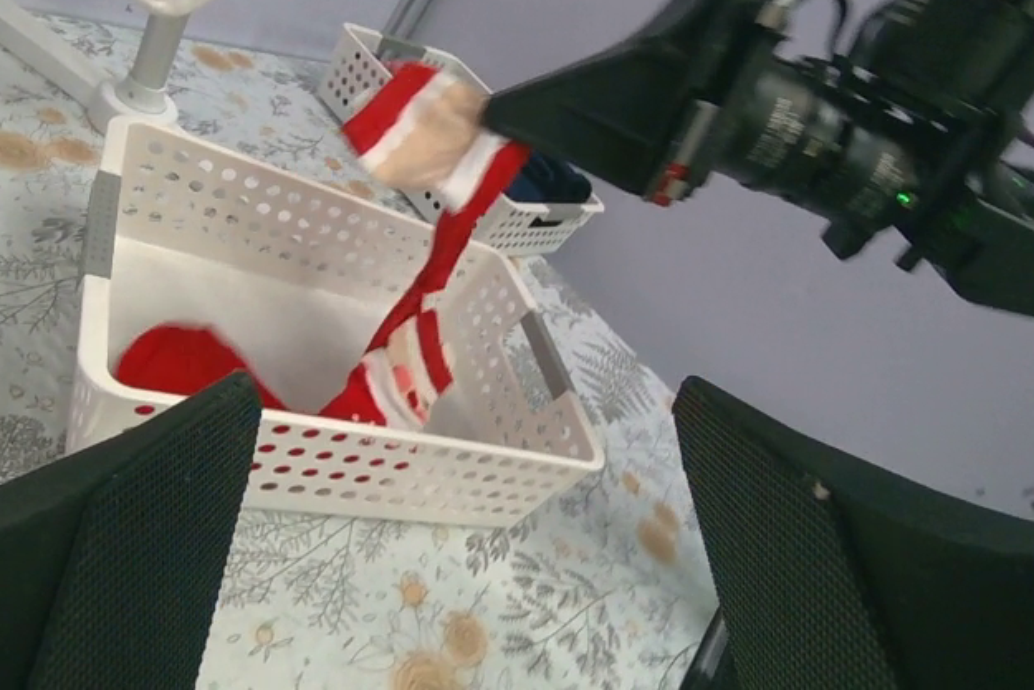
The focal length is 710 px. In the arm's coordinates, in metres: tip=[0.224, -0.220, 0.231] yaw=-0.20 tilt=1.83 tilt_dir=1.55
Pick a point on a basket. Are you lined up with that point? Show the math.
Basket: pixel (230, 244)
Going straight down, the gripper lands: below the picture
Offset right in the picture ≈ -0.066 m
Offset up in the picture ≈ 0.308 m
Picture right, in the arm's axes = (cos(yaw), sin(yaw)) = (cos(-0.20), sin(-0.20)) = (0.980, -0.199)
Picture up, in the arm's axes = (-sin(yaw), cos(yaw)) = (0.199, 0.980)
Move = offset right * picture right + offset up * picture up = -0.066 * (0.980, -0.199) + 0.308 * (0.199, 0.980) = (-0.003, 0.315) m
Target = tip + move = (0.224, -0.220) + (-0.003, 0.315) = (0.221, 0.095) m
Length of the move = sqrt((-0.003)^2 + 0.315^2) = 0.315 m
Lined up (within 0.02 m)? 0.315 >= 0.02, so no
